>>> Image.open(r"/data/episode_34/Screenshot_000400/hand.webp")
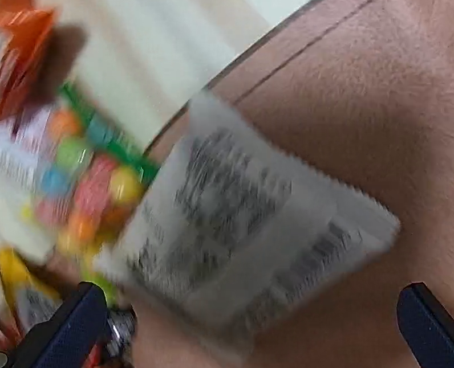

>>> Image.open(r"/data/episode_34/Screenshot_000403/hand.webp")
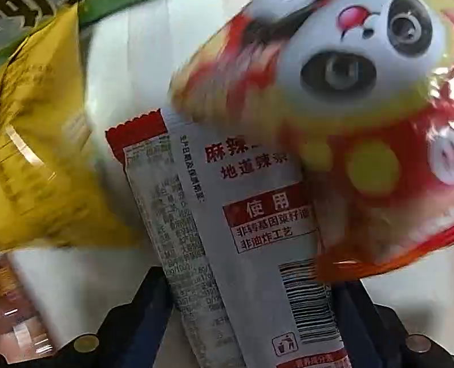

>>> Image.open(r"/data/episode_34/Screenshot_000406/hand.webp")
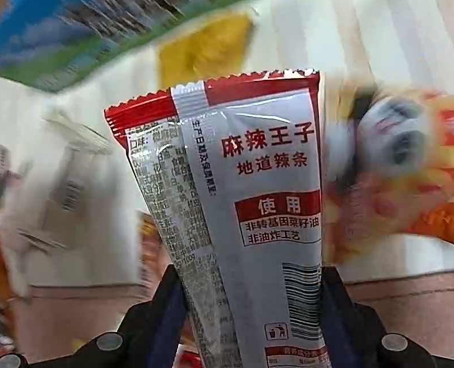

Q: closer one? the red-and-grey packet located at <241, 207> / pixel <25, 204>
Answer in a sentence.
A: Between the red-and-grey packet located at <241, 207> and pixel <25, 204>, the one more in the foreground is the red-and-grey packet located at <241, 207>.
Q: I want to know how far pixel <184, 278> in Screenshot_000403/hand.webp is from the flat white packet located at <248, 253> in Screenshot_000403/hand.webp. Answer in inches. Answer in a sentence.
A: Between pixel <184, 278> in Screenshot_000403/hand.webp and the flat white packet located at <248, 253> in Screenshot_000403/hand.webp, the distance is 0.9 inches.
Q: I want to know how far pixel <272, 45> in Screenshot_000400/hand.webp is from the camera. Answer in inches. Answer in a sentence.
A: Seen from the camera, pixel <272, 45> in Screenshot_000400/hand.webp lies at a depth of 4.8 inches.
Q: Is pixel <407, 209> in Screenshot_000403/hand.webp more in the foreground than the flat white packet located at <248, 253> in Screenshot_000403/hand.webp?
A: Yes
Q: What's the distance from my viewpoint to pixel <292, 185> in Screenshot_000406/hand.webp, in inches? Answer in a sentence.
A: The distance from the camera to pixel <292, 185> in Screenshot_000406/hand.webp is 3.5 inches.
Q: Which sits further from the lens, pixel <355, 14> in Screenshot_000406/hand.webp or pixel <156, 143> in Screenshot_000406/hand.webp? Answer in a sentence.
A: Given pixel <156, 143> in Screenshot_000406/hand.webp and pixel <355, 14> in Screenshot_000406/hand.webp, the farther one from the lens is pixel <355, 14> in Screenshot_000406/hand.webp.
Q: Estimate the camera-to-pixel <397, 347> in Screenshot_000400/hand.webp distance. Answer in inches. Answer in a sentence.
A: Along the camera's viewing axis, pixel <397, 347> in Screenshot_000400/hand.webp is 5.7 inches out.
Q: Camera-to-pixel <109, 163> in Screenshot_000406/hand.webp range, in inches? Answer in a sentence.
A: From where the picture was taken, pixel <109, 163> in Screenshot_000406/hand.webp is about 10.8 inches away.
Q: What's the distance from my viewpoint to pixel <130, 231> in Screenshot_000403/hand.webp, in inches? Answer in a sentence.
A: Pixel <130, 231> in Screenshot_000403/hand.webp lies at roughly 4.9 inches from the camera.
